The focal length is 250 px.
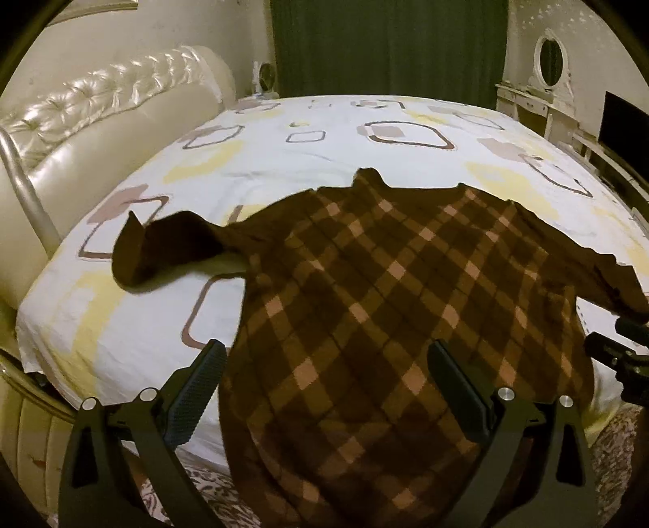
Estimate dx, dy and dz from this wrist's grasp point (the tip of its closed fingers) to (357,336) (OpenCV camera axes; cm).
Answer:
(2.5, 1.5, 5.9)

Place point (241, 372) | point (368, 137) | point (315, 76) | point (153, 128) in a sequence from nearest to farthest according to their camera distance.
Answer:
point (241, 372)
point (368, 137)
point (153, 128)
point (315, 76)

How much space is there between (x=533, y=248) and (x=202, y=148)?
34.51 inches

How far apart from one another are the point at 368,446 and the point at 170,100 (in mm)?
1366

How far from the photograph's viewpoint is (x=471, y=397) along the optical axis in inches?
2.57

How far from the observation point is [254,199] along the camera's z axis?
0.377m

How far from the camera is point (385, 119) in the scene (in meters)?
0.691

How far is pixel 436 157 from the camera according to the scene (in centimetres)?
45.2

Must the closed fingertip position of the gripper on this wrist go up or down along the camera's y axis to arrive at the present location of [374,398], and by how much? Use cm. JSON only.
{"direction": "down", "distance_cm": 5.4}

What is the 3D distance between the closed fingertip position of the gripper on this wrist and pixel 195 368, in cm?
7.0

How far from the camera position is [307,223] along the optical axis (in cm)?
29.0

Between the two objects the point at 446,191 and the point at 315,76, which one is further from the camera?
the point at 315,76

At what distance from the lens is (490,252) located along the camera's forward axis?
0.796 feet

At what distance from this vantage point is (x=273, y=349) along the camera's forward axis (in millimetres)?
191

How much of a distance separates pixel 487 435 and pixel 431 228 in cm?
26.1

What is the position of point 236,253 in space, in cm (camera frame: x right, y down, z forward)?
(-9.8, -2.0, 26.1)

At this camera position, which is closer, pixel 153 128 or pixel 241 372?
pixel 241 372

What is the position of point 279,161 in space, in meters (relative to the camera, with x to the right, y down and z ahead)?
(-0.097, -0.231, 0.480)

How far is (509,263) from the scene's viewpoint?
0.229 m

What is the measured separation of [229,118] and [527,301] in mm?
1305

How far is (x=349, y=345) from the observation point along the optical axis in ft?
0.609

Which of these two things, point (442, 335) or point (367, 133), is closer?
point (442, 335)

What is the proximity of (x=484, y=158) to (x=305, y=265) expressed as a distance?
526 millimetres

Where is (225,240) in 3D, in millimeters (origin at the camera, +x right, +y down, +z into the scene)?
(-110, -35, 256)

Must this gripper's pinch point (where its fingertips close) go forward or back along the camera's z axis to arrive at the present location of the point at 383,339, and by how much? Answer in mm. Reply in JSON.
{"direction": "forward", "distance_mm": 55}

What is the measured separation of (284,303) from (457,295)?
159 mm

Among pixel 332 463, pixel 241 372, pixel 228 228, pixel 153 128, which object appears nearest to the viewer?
pixel 332 463
